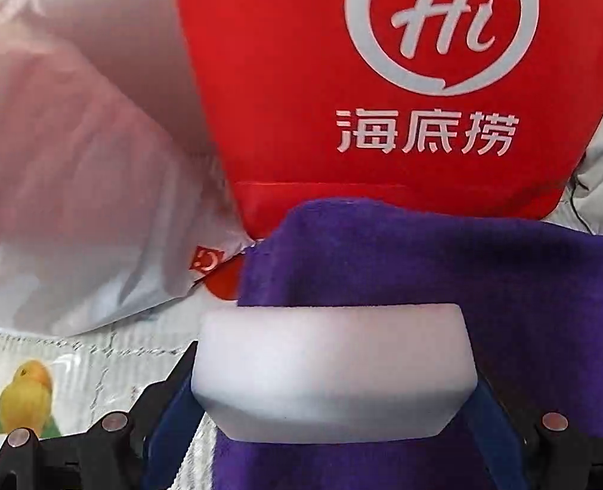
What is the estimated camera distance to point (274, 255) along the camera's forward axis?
7.89 inches

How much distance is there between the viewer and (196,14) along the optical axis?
128 mm

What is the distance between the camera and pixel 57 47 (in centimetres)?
12.7

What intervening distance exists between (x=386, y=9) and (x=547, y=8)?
74 mm

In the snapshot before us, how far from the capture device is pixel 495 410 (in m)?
0.075

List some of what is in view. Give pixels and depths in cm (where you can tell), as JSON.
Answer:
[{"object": "white foam sponge", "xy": [334, 367], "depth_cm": 9.1}, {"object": "purple towel", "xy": [549, 326], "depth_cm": 19.0}, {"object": "white plastic shopping bag", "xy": [12, 134]}, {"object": "red paper bag", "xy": [400, 15], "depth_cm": 12.2}]

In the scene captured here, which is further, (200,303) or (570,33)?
(200,303)

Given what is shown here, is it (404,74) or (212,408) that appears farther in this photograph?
(404,74)

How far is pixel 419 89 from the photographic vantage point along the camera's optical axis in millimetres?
151

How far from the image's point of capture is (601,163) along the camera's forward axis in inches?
7.91

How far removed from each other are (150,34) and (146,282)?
0.178 metres

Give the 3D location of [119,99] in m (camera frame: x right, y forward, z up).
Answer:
(-0.096, 0.163, 0.075)

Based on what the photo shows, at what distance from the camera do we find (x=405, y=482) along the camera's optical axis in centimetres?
14.7

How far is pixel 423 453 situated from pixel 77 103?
0.772ft

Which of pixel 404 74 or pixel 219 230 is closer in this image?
pixel 404 74

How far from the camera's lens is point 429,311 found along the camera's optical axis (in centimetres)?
10.2

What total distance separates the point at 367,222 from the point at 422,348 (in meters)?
0.122

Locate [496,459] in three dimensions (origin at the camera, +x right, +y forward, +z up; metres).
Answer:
(0.047, 0.070, -0.054)
